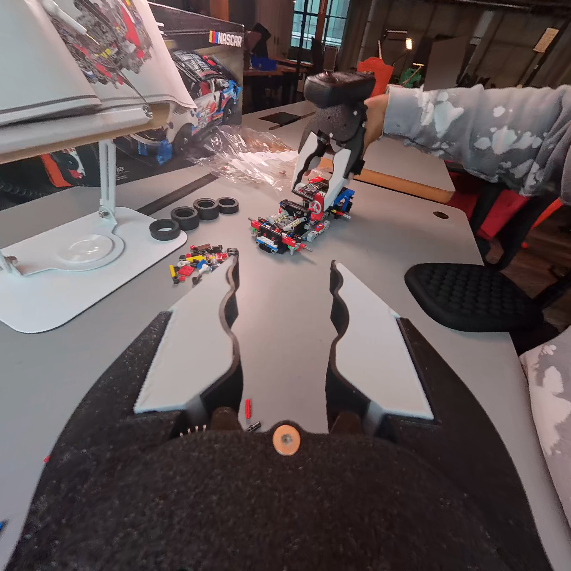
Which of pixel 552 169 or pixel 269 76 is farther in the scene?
pixel 269 76

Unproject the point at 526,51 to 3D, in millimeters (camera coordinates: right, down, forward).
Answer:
(4284, -4157, 4263)

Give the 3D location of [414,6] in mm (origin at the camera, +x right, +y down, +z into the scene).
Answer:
(2451, -5301, 4555)

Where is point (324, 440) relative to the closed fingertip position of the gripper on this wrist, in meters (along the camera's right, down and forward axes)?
(0.008, 0.048, -0.101)

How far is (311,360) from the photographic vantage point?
0.260 meters

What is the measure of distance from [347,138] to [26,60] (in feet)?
1.131

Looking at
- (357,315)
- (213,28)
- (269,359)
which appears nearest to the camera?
(357,315)

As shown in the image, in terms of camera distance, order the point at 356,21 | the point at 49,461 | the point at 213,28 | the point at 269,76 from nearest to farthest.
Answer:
1. the point at 49,461
2. the point at 213,28
3. the point at 269,76
4. the point at 356,21

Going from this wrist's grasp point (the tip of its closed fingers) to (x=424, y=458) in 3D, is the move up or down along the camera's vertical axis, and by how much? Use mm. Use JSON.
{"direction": "down", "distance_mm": 52}

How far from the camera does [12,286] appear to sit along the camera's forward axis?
0.894 feet

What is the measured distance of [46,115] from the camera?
201 millimetres

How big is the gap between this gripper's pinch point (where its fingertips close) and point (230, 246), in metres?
0.254

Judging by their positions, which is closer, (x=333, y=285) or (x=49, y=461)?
(x=49, y=461)

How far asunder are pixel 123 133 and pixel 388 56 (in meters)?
5.822

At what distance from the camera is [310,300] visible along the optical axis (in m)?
0.323

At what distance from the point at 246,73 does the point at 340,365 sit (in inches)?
141.24

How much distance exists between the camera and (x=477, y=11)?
428.8 centimetres

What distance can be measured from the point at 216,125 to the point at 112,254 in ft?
1.424

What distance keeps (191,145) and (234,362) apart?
2.090 ft

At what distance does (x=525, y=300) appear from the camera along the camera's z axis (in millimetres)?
354

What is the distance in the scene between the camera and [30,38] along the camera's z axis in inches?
6.86

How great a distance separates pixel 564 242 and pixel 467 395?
3.409 m

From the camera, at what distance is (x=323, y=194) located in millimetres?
416

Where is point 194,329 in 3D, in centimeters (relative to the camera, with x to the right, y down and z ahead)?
(-3.2, 1.6, 8.5)

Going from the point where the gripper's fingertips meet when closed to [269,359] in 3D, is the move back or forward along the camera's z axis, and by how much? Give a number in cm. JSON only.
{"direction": "forward", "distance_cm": 10.2}

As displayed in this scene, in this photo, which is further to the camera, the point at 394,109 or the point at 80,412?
the point at 394,109

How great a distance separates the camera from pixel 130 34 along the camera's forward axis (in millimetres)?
255
